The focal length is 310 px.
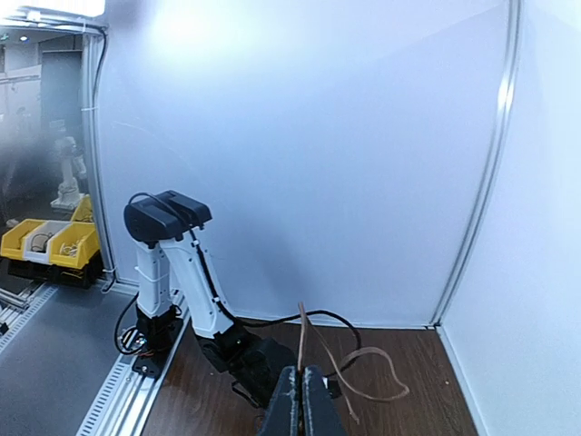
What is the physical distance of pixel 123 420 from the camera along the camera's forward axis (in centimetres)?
45.6

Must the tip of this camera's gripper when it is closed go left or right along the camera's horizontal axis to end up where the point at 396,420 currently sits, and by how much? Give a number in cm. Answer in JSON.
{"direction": "right", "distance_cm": 21.4}

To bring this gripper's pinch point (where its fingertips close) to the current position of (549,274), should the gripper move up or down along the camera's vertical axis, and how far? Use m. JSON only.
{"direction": "down", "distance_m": 0.056}

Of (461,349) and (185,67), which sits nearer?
(185,67)

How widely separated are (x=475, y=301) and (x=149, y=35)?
103.0 cm

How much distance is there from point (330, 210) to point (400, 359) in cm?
42.4

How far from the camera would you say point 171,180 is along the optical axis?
71.4 cm

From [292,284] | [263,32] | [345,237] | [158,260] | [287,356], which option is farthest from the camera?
[292,284]

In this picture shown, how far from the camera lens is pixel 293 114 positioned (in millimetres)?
645

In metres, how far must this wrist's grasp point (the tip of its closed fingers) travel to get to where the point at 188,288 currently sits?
0.40

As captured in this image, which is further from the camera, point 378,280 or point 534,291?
point 378,280

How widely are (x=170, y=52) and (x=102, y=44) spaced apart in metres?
0.20

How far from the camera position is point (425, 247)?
763 millimetres

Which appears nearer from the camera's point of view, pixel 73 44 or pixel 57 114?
pixel 73 44

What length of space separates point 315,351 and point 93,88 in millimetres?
870

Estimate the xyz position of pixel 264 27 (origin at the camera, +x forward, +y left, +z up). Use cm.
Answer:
(56.7, 6.4, 39.9)

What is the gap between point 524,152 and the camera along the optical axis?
538 mm

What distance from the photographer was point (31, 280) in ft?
2.45

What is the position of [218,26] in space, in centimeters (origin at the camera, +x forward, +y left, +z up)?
(56.7, 16.6, 41.0)

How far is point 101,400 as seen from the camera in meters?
0.48

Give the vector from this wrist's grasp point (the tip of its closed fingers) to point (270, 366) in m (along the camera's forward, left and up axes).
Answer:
(0.336, 0.039, -0.173)

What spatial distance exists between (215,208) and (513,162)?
0.72 metres

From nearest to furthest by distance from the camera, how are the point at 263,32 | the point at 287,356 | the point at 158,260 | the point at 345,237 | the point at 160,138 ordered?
the point at 287,356, the point at 158,260, the point at 263,32, the point at 160,138, the point at 345,237

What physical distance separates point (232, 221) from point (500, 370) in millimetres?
730

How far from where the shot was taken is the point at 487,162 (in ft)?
2.16

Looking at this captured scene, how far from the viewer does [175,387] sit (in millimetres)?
564

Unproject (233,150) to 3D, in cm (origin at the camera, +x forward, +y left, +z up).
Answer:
(68.0, 13.9, 14.9)
